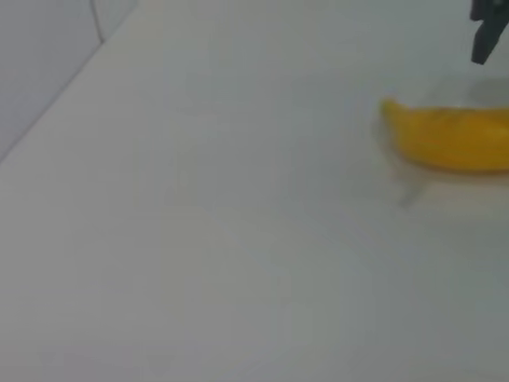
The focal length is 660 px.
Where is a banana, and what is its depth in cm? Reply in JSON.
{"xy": [466, 140], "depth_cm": 40.4}
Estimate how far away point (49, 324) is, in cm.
40.6
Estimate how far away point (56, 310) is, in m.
0.414
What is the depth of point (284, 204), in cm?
43.7
